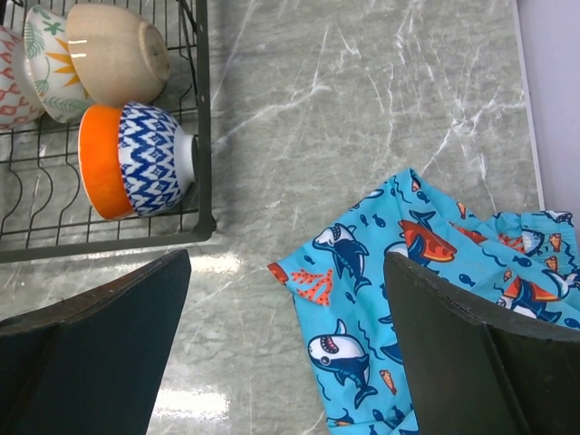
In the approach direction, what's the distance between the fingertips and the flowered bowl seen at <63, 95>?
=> Close to 25.0 cm.
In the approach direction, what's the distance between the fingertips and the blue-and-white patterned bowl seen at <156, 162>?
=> Close to 16.0 cm.
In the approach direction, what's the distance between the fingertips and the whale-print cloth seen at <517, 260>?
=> Close to 9.9 cm.
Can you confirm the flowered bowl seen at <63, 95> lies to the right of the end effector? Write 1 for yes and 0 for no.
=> 0
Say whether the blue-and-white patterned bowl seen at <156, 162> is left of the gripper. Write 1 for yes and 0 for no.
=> 1
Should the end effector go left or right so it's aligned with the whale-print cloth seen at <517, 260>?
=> That's right.
